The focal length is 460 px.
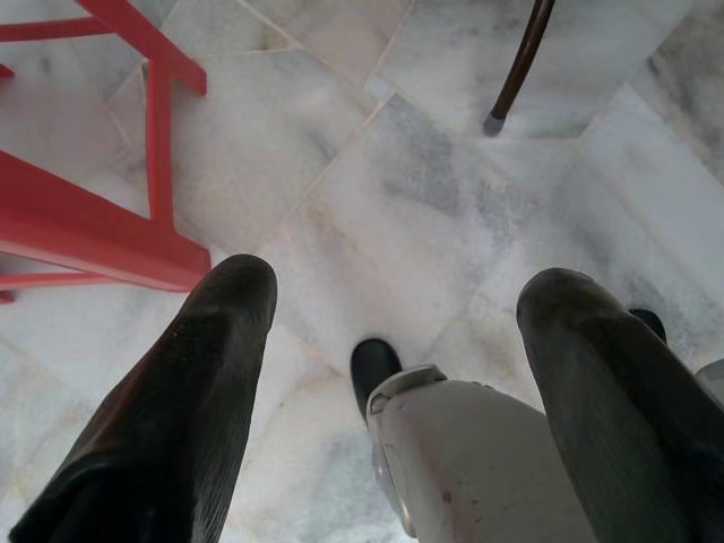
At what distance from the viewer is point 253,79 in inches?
26.49

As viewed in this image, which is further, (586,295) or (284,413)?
(284,413)

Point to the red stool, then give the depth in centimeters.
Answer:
[92, 226], 43.6 centimeters

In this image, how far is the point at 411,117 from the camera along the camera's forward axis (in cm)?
66.3

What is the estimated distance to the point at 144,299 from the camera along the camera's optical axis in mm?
658

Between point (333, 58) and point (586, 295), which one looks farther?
point (333, 58)

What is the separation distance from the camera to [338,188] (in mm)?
660

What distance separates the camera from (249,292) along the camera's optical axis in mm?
88

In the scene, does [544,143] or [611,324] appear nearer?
[611,324]

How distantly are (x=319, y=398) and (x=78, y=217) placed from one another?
371 millimetres

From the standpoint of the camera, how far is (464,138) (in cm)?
65.9

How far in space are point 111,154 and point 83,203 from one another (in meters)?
0.281

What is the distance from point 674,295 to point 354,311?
446 mm

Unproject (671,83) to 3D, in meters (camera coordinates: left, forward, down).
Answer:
(-0.449, 0.657, -0.276)

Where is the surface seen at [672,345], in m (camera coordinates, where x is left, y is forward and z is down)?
(-0.431, 0.630, 0.098)

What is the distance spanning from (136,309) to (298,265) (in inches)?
9.37

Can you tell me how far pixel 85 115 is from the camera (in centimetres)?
67.0

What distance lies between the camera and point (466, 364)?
638mm
